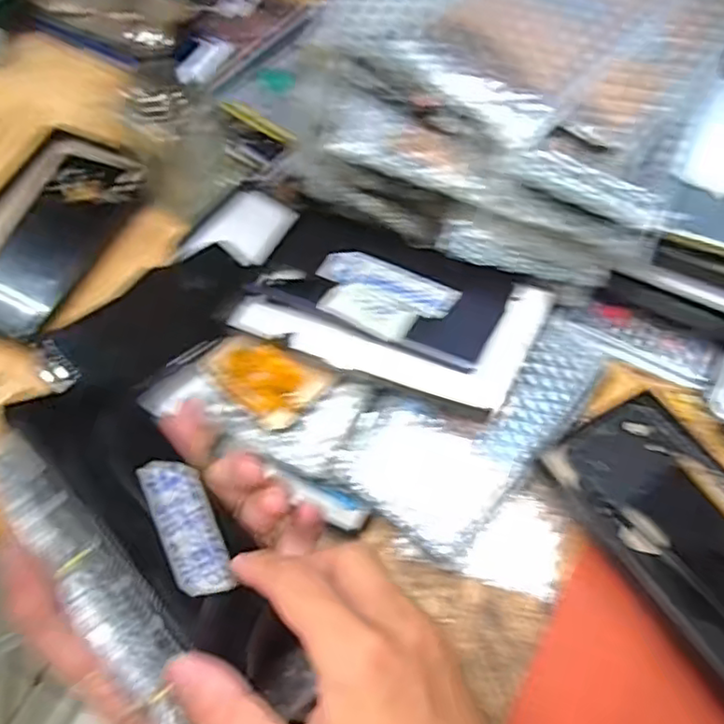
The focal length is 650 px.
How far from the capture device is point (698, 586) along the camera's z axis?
1.049 feet

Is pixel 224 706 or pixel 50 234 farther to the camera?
pixel 50 234

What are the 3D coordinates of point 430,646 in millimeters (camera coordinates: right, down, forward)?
(27, 111, 239)

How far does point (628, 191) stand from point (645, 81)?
0.063 m

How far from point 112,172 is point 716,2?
16.01 inches

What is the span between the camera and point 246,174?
494mm

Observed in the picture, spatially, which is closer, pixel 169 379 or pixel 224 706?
pixel 224 706

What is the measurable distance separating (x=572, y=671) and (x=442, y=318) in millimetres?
208

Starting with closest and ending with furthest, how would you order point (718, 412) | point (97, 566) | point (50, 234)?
point (97, 566) < point (718, 412) < point (50, 234)

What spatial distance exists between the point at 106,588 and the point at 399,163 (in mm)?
252

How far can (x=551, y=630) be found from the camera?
33.3 cm

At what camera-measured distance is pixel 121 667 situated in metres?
0.241

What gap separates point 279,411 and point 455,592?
146 mm

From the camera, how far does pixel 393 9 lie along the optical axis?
35.9 centimetres

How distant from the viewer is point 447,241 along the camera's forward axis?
377 millimetres

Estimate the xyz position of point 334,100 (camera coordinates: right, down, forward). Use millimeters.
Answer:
(-14, -139, 379)

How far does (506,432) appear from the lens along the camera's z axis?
0.366m

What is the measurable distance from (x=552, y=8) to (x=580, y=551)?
0.280 meters

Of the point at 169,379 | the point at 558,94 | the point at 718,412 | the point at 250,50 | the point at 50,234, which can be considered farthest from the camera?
the point at 250,50

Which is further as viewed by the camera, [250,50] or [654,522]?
[250,50]

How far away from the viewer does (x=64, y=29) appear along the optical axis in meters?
0.571

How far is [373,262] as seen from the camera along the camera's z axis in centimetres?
42.0

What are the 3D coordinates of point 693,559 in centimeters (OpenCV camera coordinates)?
(17.6, 10.5, 32.7)
